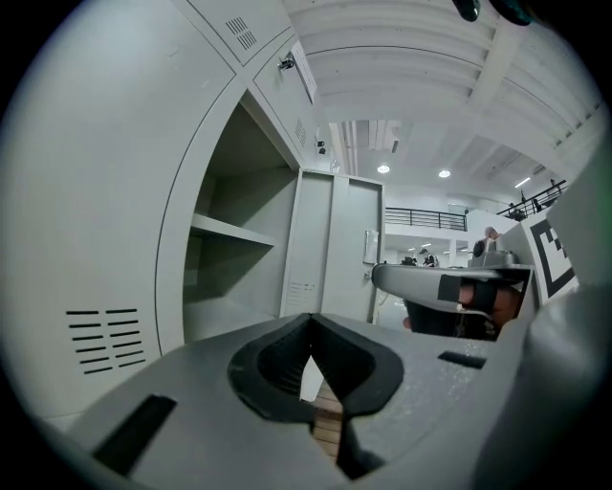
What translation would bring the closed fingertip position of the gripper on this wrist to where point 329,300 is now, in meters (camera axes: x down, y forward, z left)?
(0.092, 0.247, -0.049)

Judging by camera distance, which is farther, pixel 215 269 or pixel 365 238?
pixel 215 269

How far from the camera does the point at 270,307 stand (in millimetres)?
375

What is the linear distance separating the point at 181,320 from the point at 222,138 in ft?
1.297

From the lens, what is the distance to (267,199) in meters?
0.429

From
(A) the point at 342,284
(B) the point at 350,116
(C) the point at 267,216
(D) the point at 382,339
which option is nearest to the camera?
(D) the point at 382,339

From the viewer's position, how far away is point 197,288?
45.8 cm

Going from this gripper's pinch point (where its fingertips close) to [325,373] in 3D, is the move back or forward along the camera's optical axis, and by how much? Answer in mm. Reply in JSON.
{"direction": "back", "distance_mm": 28}

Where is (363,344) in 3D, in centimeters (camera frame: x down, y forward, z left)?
(5.1, 6.2, -2.9)

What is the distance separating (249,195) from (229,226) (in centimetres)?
26.4

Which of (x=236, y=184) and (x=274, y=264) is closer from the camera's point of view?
(x=274, y=264)

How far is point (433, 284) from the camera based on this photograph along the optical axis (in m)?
0.082

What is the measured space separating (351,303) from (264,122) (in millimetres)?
467

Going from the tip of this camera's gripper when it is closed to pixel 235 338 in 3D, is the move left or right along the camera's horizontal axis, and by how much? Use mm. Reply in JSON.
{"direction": "left", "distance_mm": 48}

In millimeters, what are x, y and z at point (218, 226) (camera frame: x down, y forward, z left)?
(-29, 216, 147)

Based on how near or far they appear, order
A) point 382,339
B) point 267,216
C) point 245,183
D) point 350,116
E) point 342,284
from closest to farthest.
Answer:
point 382,339, point 342,284, point 267,216, point 245,183, point 350,116

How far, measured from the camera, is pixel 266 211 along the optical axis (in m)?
0.423

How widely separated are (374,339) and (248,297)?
41.4 cm

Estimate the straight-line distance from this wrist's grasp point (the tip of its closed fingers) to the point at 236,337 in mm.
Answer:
63

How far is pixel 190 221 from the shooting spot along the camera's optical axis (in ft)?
0.424

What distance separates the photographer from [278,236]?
396mm

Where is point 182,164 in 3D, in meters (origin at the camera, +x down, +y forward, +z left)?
(-0.081, 0.108, 0.127)

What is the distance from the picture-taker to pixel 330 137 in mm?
714

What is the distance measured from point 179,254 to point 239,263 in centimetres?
32.4

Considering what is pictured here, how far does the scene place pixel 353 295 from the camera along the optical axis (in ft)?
1.192

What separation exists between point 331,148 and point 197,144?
81.6cm

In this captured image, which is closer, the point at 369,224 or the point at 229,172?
the point at 369,224
